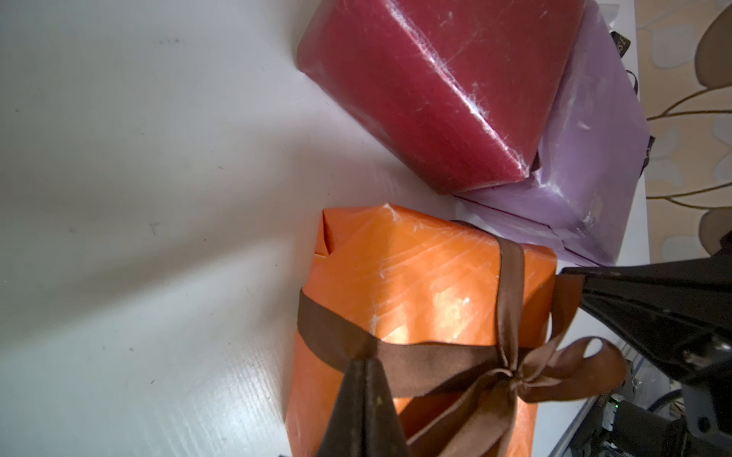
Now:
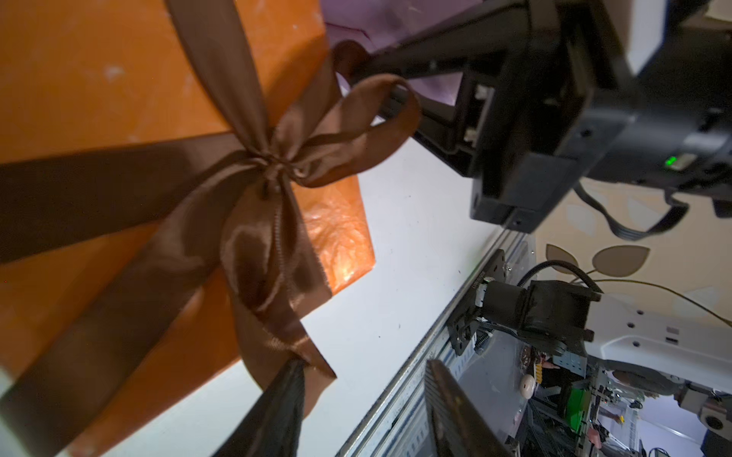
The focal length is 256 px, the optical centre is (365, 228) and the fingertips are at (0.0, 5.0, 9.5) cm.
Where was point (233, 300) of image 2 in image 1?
out of view
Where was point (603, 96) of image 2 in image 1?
out of view
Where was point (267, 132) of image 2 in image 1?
[518, 355]
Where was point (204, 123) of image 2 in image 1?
[486, 337]
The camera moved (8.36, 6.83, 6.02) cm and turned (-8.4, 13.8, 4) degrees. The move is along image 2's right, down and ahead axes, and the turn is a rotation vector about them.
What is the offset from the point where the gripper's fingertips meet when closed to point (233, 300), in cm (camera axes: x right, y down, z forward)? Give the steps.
Same point in image 1: out of view, so can't triangulate
Depth ≈ 9.3 cm
Right of the camera = (x − centre x) × depth / focal length = (233 − 365) × 9.3 / 256 = -4.8 cm
Down from the camera = (y − centre y) × depth / focal length = (300 − 228) × 9.3 / 256 = 2.6 cm
From the fingertips = (right, down, depth) − fingertips = (-4.8, 2.6, 9.3) − (0.0, 5.0, 9.5) = (-4.8, -2.4, -0.2) cm
Is that point where the fingertips would close? no
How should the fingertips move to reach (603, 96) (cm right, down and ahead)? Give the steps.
Same point in image 1: out of view, so can't triangulate
Depth ≈ 7.9 cm
Right of the camera ≈ 7.4 cm
Down from the camera ≈ -3.8 cm
From the fingertips = (right, down, depth) − fingertips = (7.4, -3.8, 7.9) − (0.0, 5.0, 9.5) = (7.4, -8.8, -1.6) cm
Is that point where the fingertips would close? no
